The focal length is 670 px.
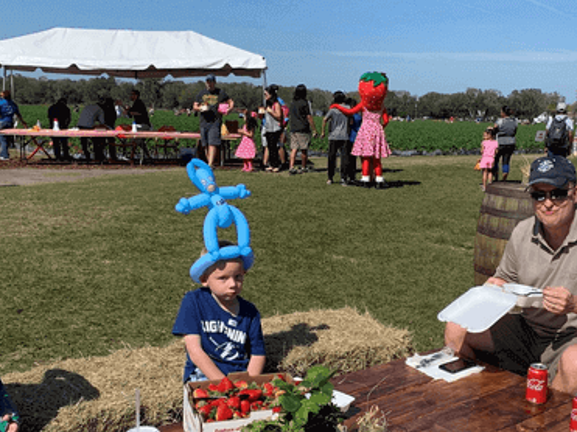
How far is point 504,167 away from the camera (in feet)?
52.5

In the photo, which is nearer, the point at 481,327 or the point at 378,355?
the point at 481,327

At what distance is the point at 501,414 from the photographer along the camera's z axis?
119 inches

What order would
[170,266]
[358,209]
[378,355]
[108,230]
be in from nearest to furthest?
[378,355] < [170,266] < [108,230] < [358,209]

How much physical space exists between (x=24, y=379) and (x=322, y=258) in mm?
5086

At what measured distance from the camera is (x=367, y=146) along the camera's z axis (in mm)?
14178

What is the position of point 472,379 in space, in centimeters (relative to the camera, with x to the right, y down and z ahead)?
(96, 86, 343)

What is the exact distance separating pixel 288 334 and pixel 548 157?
2087 millimetres

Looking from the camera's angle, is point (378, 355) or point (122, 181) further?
point (122, 181)

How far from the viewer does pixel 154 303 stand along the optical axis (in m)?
6.71

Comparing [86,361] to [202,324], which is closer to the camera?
[202,324]

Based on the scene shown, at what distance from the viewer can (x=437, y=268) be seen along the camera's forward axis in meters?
8.20

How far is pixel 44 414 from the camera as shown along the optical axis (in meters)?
3.52

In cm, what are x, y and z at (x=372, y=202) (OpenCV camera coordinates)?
(162, -25, 1282)

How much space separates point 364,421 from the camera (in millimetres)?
2518

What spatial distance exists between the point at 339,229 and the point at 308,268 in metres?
2.33

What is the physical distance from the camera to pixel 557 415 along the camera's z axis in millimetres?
2992

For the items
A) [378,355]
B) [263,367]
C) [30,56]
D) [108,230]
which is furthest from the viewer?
[30,56]

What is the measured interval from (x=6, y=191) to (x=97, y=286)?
7.02 m

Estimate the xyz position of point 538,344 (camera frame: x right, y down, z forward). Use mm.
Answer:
(1545, 793, 4008)

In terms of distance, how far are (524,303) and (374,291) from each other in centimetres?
382

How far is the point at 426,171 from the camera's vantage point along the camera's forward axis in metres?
19.0

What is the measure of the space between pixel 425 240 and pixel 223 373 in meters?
6.64
